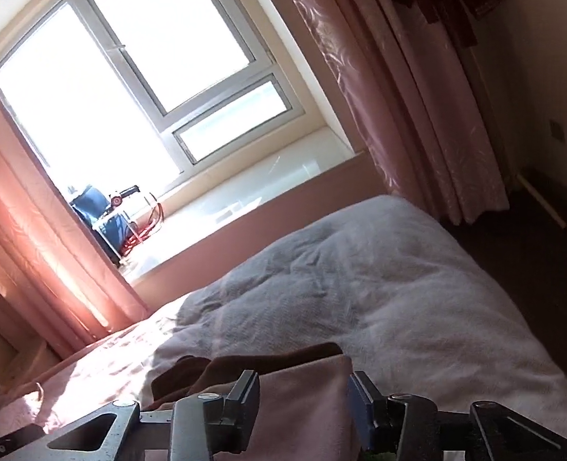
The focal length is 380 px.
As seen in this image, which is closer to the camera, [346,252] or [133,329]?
[346,252]

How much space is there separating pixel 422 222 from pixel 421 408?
0.695 metres

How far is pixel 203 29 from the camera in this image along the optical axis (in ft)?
6.421

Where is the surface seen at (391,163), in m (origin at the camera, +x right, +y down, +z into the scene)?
(0.404, -0.263, 1.407)

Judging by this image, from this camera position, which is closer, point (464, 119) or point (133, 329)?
point (133, 329)

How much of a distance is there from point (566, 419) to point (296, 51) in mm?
1651

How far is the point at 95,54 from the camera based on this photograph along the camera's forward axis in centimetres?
191.6

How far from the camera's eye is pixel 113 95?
2039mm

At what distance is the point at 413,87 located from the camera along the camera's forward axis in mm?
1281

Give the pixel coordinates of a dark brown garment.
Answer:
(222, 370)

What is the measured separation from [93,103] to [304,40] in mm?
1405

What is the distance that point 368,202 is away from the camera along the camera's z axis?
897mm

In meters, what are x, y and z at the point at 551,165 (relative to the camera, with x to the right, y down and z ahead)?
(1.155, -0.330, 1.369)

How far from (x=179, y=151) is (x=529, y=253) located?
1.934 m

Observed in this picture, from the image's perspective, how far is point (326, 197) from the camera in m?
1.532

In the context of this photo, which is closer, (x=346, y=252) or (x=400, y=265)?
(x=400, y=265)

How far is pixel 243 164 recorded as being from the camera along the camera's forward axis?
221.3 cm

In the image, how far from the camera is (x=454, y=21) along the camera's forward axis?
1.104 meters
